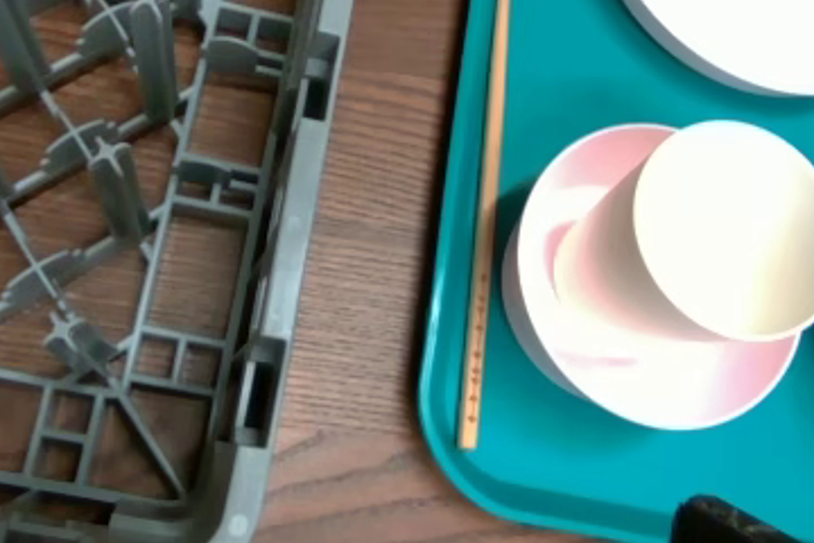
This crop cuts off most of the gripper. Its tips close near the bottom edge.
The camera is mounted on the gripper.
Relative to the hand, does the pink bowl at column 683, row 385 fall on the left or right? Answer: Right.
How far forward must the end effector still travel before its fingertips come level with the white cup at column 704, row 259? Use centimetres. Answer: ~14.5cm.
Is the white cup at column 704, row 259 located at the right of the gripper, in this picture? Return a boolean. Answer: True
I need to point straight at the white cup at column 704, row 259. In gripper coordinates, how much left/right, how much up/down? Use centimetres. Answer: Right by 12.5cm and down by 3.1cm.
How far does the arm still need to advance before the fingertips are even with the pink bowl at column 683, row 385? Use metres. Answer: ~0.165m.
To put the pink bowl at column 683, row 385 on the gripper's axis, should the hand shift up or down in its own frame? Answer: Down.
